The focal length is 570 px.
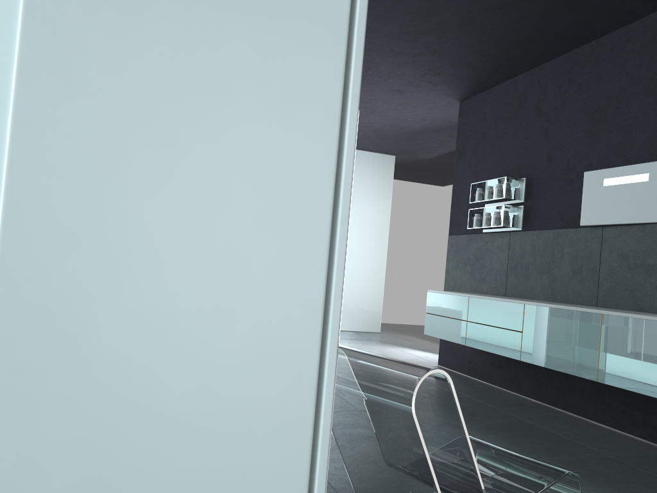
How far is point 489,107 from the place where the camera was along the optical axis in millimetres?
7487

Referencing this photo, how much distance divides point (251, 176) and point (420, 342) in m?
10.7

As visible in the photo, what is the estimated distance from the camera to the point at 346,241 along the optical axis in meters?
0.73

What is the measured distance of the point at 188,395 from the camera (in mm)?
668

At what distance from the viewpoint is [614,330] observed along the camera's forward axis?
14.2ft

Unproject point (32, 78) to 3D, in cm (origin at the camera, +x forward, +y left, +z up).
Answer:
(61, 32, 19)

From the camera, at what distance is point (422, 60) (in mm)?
6746

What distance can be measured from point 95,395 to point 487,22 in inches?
231

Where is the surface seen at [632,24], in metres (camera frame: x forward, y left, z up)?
(5.36, -2.87, 2.21)

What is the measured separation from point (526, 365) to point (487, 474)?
12.6ft

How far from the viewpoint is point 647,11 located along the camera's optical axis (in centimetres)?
514

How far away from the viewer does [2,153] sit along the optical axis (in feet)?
1.94

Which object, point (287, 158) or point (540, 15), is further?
point (540, 15)

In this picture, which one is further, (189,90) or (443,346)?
(443,346)

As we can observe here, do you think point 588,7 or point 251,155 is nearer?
point 251,155

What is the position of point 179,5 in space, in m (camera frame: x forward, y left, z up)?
(0.66, 0.17, 0.29)

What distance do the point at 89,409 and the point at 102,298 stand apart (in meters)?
0.12

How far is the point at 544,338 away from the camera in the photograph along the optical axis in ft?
16.5

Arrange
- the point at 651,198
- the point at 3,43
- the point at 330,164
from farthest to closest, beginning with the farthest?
the point at 651,198
the point at 330,164
the point at 3,43

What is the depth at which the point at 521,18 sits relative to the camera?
215 inches

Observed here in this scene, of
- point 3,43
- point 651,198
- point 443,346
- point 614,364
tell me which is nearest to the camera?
point 3,43

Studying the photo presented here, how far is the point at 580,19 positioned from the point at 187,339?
19.3 ft

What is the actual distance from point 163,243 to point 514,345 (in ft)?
17.1
